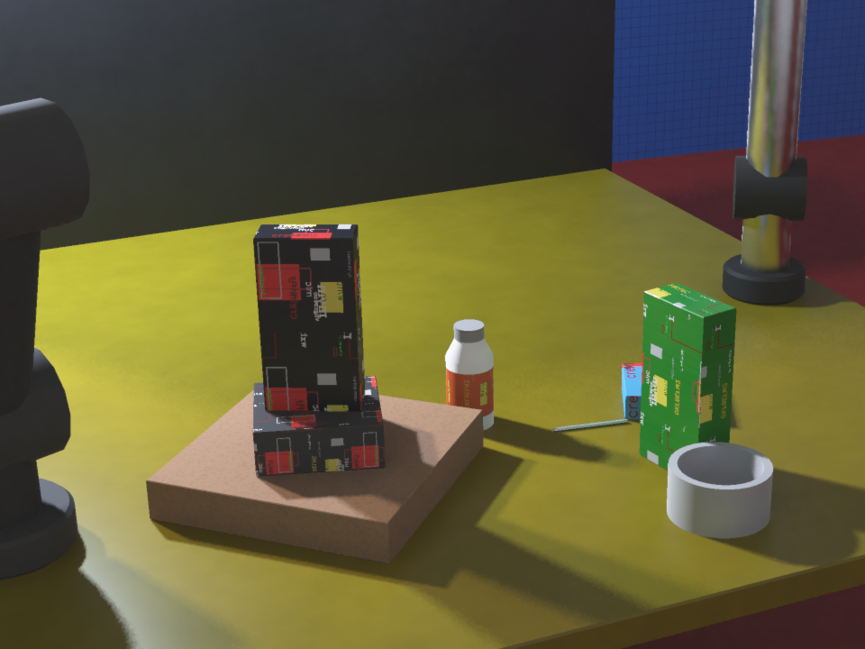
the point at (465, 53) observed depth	2.24 m
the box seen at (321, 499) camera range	1.35 m
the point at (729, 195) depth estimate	4.24 m
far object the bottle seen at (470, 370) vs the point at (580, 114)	the point at (580, 114)
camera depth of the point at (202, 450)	1.44 m
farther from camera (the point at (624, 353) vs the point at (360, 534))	the point at (624, 353)
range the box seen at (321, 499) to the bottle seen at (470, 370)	0.25 m
